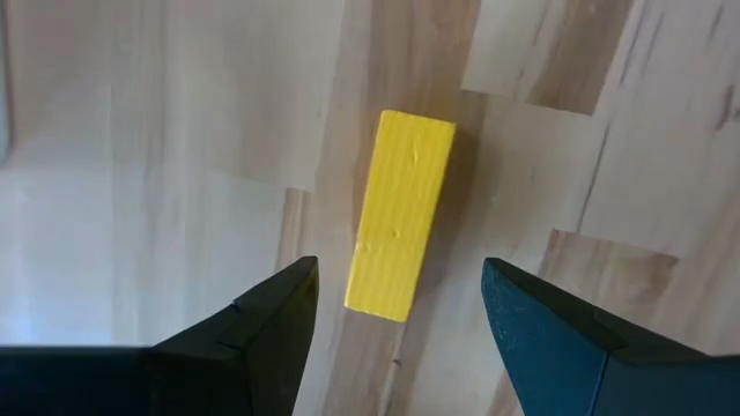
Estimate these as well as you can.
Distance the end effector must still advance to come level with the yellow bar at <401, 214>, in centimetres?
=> Roughly 2.0 centimetres ahead of the tips.
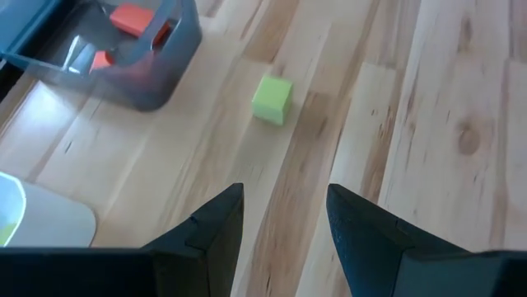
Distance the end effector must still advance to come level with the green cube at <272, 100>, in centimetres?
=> Roughly 13.8 centimetres ahead of the tips.
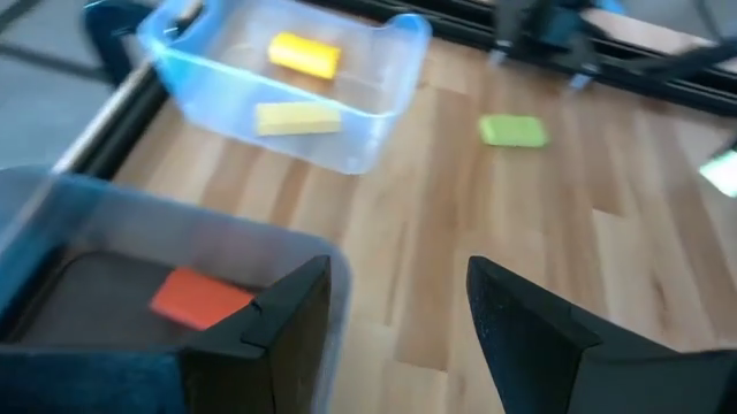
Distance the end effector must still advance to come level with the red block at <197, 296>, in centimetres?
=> Roughly 10.9 centimetres ahead of the tips.
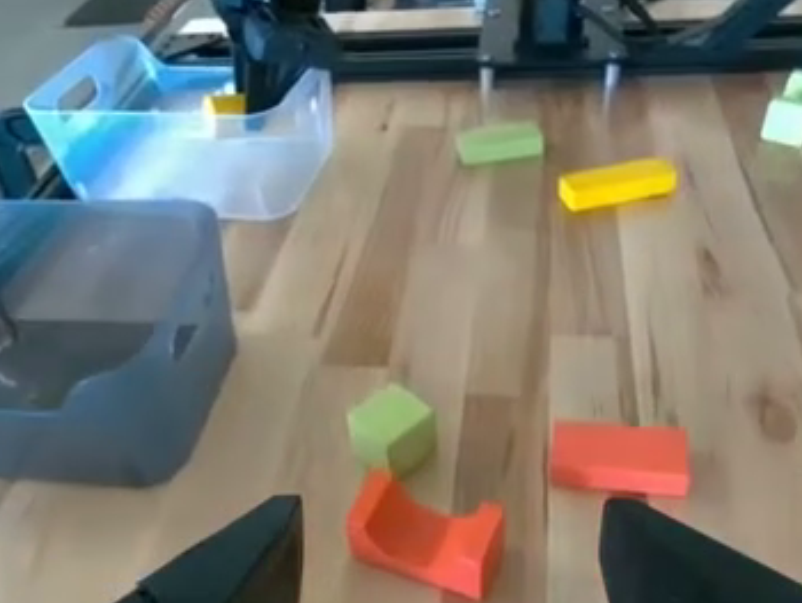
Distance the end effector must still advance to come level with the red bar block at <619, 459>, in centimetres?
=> Roughly 21.0 centimetres ahead of the tips.
